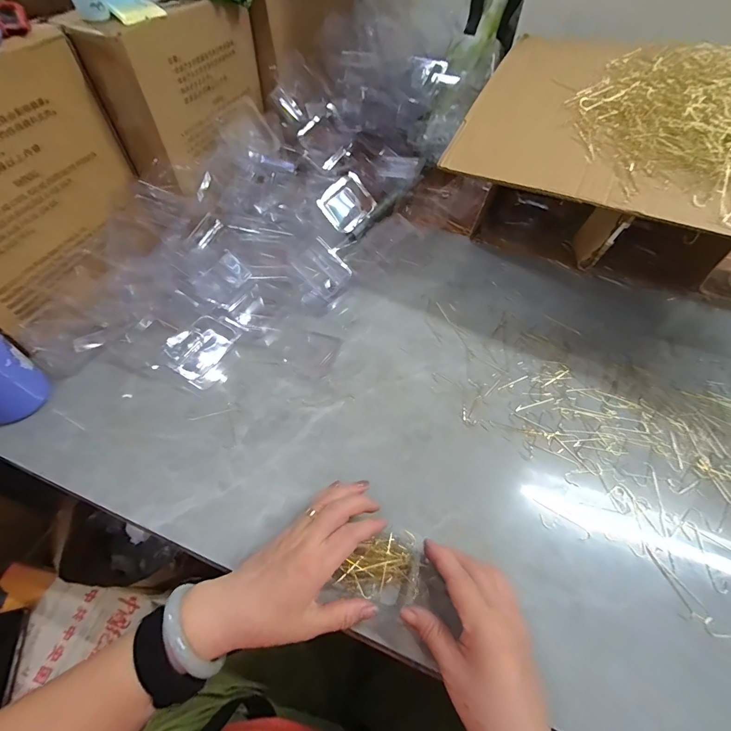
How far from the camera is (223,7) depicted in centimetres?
54.7

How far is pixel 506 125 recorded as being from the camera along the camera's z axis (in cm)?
47.8

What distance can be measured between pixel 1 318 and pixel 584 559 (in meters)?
0.70

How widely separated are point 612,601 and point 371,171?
70.8cm

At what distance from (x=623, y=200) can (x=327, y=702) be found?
66.8 centimetres

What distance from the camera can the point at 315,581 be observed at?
289mm

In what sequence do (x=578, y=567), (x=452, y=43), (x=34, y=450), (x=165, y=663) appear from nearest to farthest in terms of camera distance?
(x=165, y=663) → (x=578, y=567) → (x=34, y=450) → (x=452, y=43)

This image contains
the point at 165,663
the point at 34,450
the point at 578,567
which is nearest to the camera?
the point at 165,663

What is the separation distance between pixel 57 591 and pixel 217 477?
16.54 inches

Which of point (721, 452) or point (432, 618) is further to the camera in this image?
point (721, 452)

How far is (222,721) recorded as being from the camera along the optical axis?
0.35 meters

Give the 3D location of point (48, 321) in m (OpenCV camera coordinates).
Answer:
(-0.412, -0.057, 0.481)

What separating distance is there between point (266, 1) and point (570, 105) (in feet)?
1.63

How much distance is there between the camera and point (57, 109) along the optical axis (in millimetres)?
443

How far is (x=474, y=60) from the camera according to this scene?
701 millimetres

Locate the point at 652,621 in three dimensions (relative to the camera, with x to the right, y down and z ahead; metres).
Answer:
(0.254, 0.226, 0.326)

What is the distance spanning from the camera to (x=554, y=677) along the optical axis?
0.30 metres

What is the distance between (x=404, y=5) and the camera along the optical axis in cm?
82.0

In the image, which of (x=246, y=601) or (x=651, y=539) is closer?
(x=246, y=601)

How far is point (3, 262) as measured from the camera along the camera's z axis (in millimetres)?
431

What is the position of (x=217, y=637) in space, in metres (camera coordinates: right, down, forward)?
(-0.108, 0.200, 0.272)

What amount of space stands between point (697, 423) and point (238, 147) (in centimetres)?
79.5

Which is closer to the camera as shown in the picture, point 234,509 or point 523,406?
point 234,509
